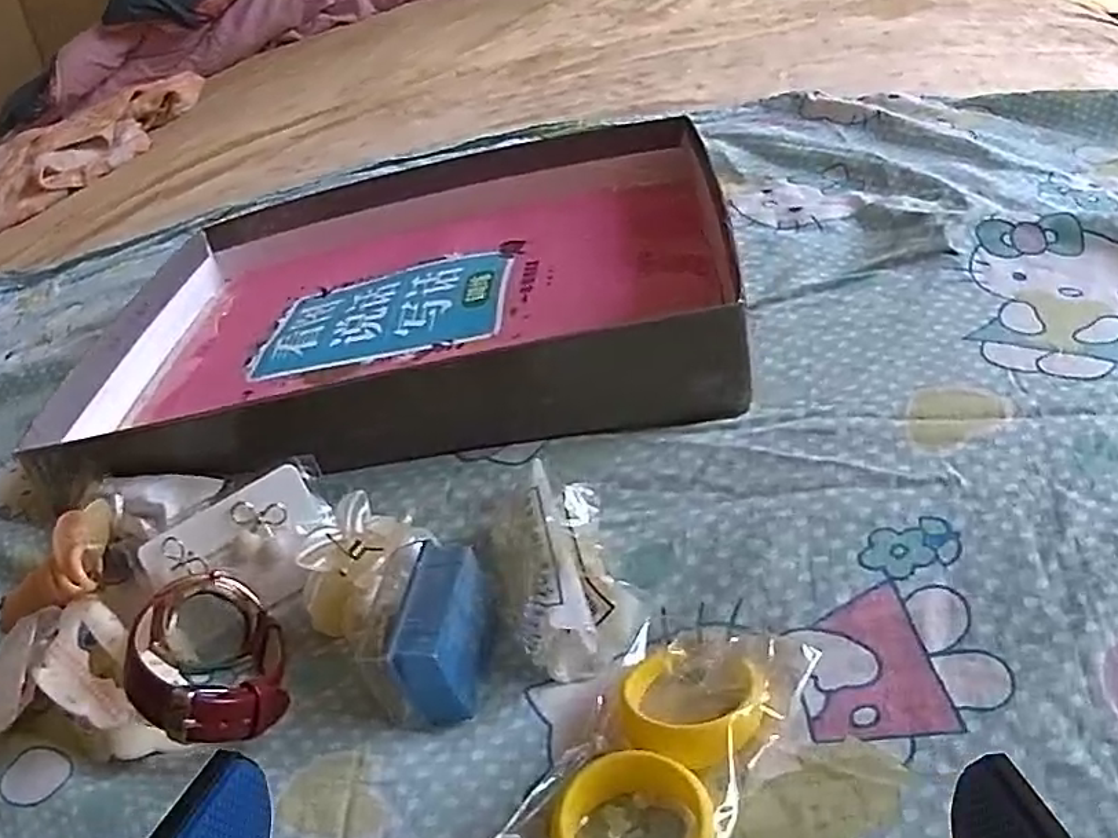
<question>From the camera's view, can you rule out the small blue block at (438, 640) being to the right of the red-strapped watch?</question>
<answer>no</answer>
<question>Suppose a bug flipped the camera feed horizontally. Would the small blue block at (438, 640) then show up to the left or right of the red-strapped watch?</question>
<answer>left</answer>
